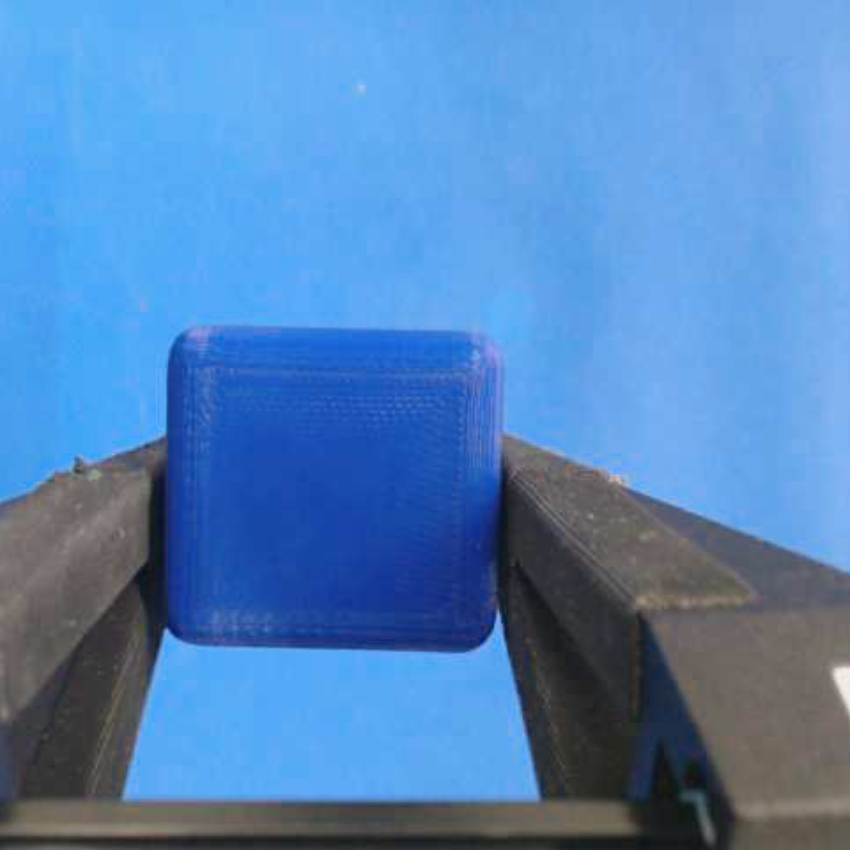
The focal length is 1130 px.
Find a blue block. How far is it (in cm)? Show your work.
Location: (333, 487)
Edges: (166, 485), (497, 492)
Apparent span = √((497 − 166)² + (492 − 485)²) = 331 px
Real span ≈ 3.9 cm
Depth = focal length × real span ÷ apparent span = 1130 × 3.9 ÷ 331 = 13.3 cm
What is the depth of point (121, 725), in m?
0.132
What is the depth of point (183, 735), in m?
0.272
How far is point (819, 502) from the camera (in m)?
0.275
